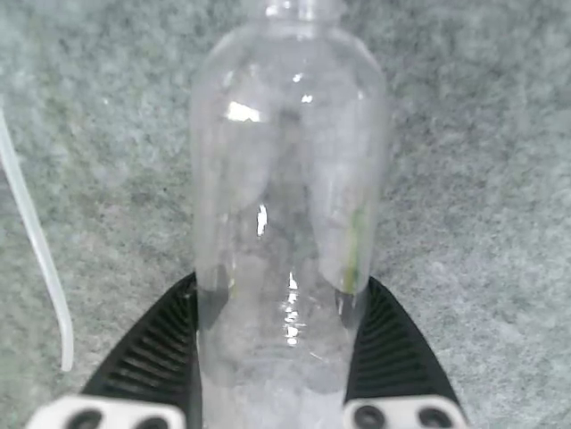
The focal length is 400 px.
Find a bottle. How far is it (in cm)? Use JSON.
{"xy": [290, 124], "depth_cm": 10.1}
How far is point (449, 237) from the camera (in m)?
0.123
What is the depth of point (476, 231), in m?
0.123
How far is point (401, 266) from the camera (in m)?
0.126
